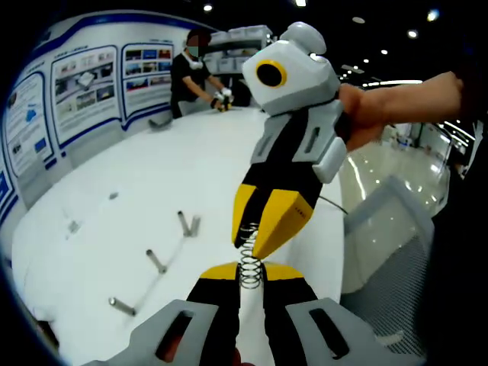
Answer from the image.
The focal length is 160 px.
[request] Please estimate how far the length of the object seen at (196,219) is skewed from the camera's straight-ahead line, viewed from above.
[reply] 2°.
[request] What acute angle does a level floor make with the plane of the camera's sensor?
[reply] 56°.
